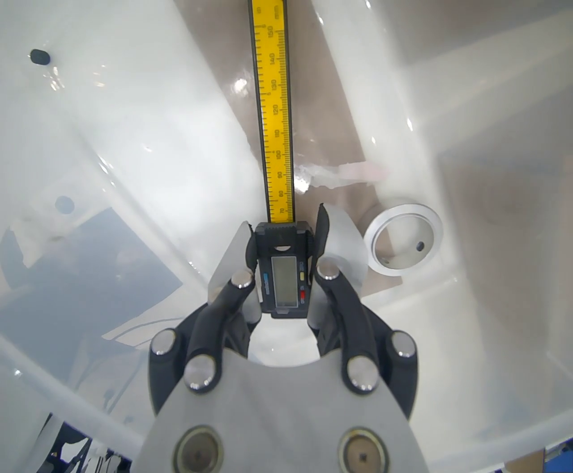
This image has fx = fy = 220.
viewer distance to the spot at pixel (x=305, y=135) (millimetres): 118
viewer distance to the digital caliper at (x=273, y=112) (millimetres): 98
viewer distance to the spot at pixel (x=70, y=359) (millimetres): 212
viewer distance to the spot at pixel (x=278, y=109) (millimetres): 98
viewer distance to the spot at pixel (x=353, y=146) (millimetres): 120
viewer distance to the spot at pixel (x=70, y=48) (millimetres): 100
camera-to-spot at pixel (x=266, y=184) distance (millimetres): 113
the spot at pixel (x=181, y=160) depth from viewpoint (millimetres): 125
